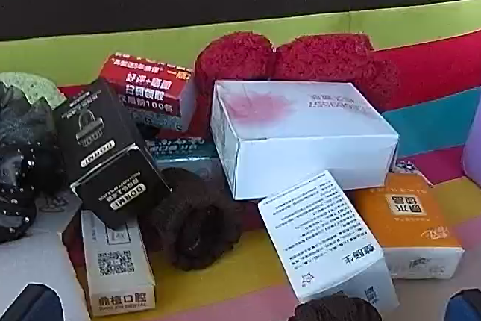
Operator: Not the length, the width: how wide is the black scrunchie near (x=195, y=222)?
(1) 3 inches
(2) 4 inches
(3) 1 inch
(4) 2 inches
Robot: (4)
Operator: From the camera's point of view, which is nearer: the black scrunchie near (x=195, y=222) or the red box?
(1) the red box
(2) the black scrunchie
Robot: (2)
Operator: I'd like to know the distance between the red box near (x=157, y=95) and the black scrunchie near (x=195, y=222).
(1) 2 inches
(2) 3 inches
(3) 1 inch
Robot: (2)
